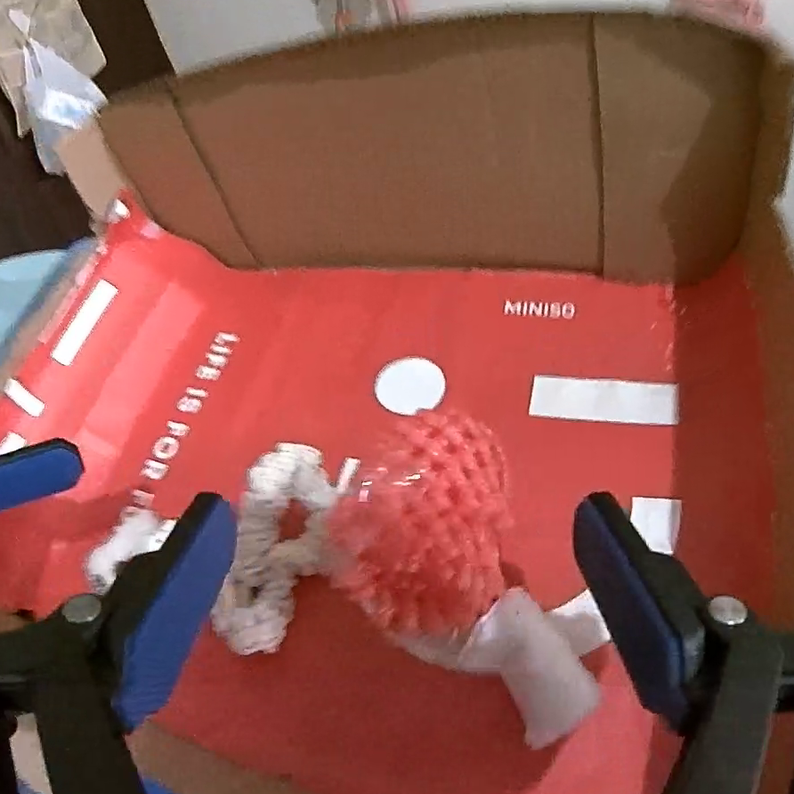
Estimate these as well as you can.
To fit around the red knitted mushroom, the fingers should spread 5.5 centimeters.
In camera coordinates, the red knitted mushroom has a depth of 15.0 centimeters.
